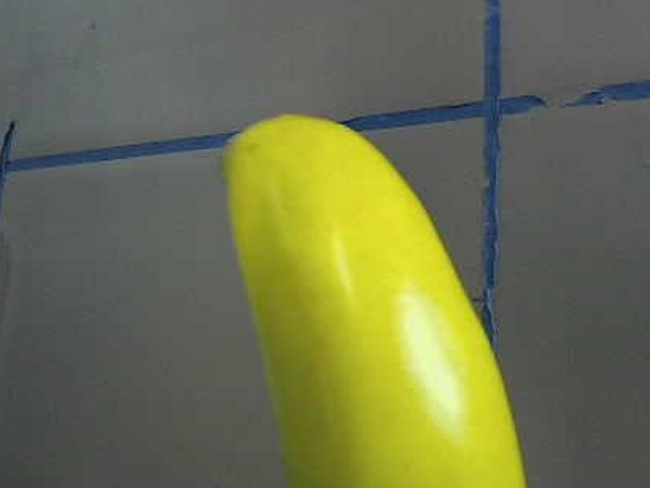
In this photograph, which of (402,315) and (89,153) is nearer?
(402,315)

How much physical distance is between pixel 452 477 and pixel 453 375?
15 millimetres

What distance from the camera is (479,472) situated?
4.47 inches

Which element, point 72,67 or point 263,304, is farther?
point 72,67

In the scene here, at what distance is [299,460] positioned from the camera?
0.120 m

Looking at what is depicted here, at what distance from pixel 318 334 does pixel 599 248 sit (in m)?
0.292

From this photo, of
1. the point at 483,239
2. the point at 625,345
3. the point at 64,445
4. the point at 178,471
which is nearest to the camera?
the point at 625,345

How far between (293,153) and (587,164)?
0.290m

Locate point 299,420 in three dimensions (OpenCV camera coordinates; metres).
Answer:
(-0.004, 0.028, 0.120)

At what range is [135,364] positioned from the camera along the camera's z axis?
0.495 meters

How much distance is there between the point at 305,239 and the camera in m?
0.123

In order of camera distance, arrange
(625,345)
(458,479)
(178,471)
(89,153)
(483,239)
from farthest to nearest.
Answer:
(89,153) → (178,471) → (483,239) → (625,345) → (458,479)

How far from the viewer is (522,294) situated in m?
0.386

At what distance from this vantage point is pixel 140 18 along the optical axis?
22.24 inches

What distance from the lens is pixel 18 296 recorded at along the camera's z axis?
0.560 m

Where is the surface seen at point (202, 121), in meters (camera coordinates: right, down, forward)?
(-0.085, -0.086, 0.514)

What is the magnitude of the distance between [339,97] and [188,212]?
0.130 meters

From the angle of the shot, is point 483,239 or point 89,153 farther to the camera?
point 89,153

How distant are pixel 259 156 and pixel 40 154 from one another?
496 millimetres

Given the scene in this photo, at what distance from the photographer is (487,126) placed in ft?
1.362

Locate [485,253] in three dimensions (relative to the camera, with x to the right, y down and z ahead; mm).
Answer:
(88, 5, 400)

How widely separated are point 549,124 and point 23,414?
0.406 m

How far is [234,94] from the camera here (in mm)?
506
